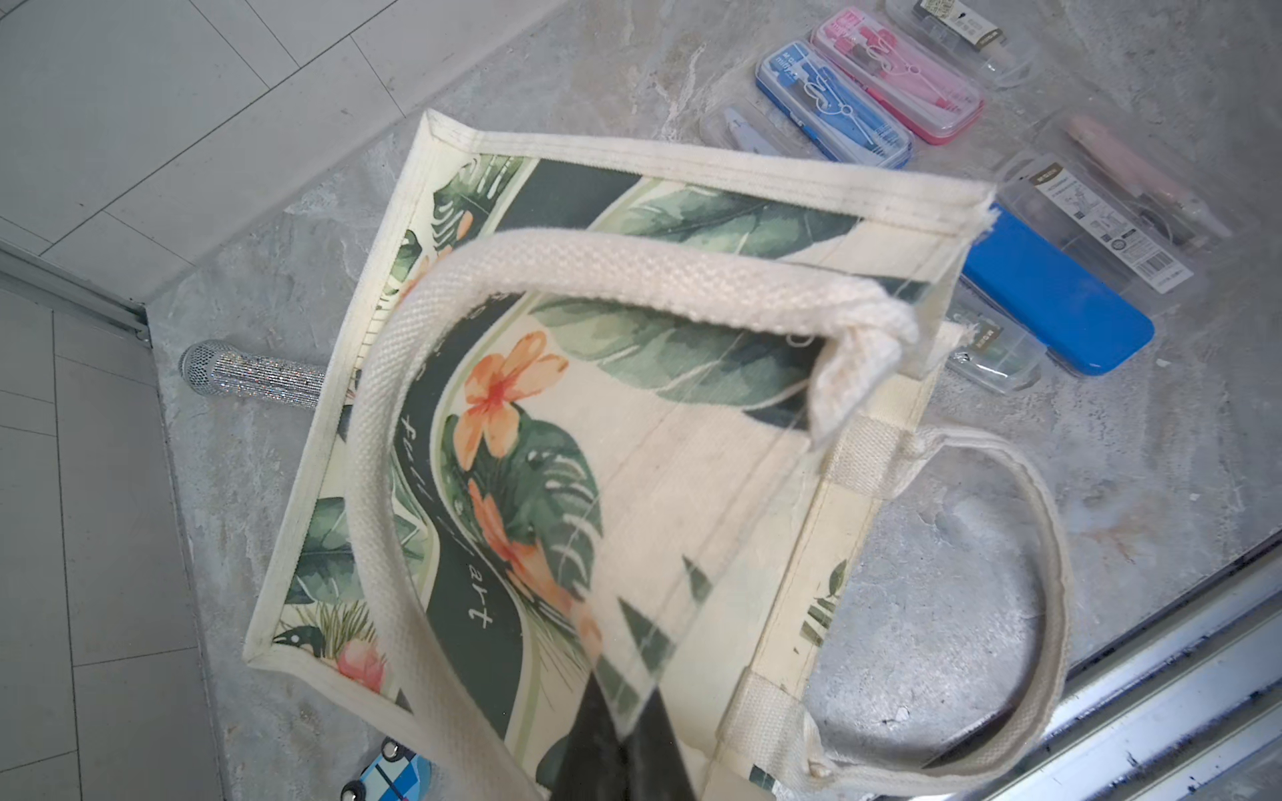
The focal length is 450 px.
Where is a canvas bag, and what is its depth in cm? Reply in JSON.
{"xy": [545, 354], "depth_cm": 11.5}
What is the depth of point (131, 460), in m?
0.444
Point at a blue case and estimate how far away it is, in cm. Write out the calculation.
Pixel: (1092, 329)
Edge pixels: (1029, 330), (1079, 266)
Span in pixels = sqrt((1079 - 1029)^2 + (330 - 266)^2) = 81 px
Physical span ≈ 5.7 cm
Depth = focal length * physical span / span in pixels = 450 * 5.7 / 81 = 31.7 cm
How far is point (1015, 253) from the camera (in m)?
0.326
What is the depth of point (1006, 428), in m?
0.302
